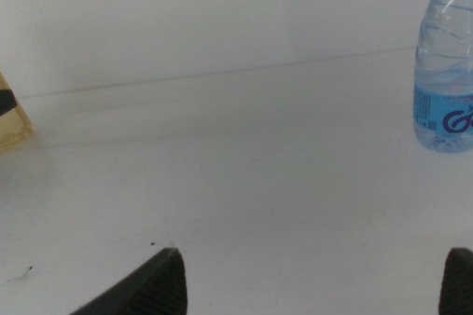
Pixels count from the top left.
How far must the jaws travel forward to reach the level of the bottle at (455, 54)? 24.5 cm.
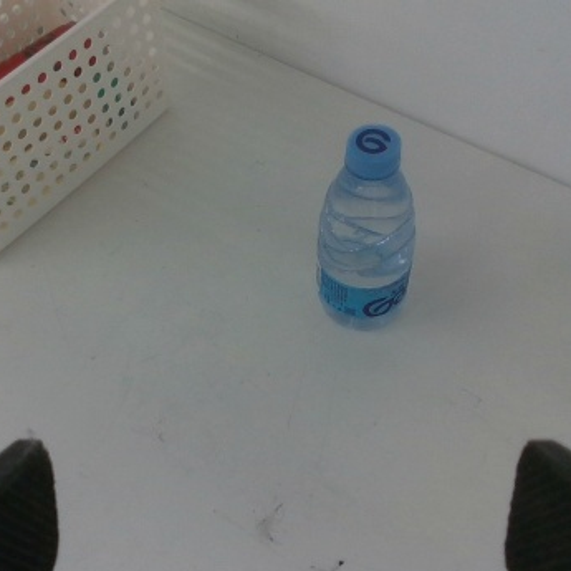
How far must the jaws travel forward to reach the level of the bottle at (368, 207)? 35.6 cm.
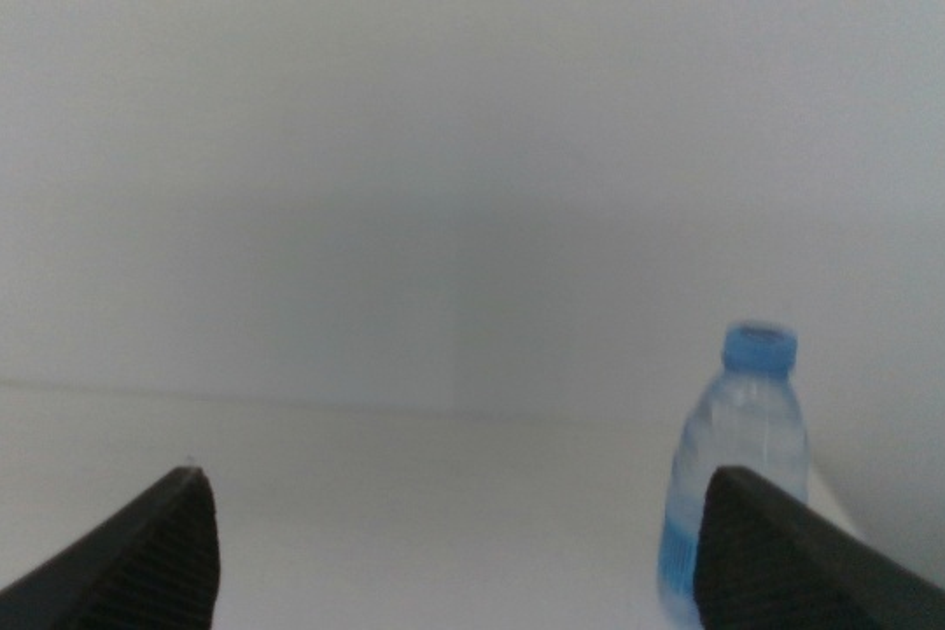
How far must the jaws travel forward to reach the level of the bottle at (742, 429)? 23.0 cm.
